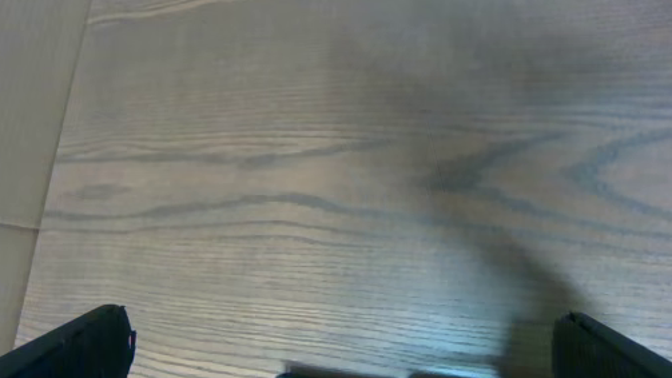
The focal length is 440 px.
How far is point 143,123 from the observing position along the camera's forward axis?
1.662 ft

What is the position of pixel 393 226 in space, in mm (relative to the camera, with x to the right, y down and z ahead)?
(49, 32, 374)

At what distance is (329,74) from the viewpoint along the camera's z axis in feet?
1.407

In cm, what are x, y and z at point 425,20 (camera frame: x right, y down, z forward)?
(8.4, -15.9, 40.4)

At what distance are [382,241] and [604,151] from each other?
0.187m

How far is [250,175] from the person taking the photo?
43.7 cm

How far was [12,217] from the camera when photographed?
0.508 metres

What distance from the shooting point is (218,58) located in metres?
0.486

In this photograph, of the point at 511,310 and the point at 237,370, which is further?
the point at 237,370

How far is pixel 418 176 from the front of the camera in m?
0.375

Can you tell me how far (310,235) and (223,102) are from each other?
182 mm

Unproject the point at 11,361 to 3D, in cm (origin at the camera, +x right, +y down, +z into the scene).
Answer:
(-5.1, 2.7, 6.9)

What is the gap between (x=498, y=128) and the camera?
35.9 cm

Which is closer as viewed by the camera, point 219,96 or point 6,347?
point 219,96

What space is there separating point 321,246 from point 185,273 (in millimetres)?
151

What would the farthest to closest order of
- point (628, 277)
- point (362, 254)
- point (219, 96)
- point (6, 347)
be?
point (6, 347), point (219, 96), point (362, 254), point (628, 277)

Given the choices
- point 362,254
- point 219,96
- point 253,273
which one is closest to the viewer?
point 362,254

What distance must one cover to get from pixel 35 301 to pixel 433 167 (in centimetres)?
47.8

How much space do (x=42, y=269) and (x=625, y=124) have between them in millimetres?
617

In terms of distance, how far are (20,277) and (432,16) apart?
545 millimetres

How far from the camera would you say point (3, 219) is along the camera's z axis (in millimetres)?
500

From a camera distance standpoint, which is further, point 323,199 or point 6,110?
point 6,110

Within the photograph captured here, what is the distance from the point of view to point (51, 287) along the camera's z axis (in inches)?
19.83
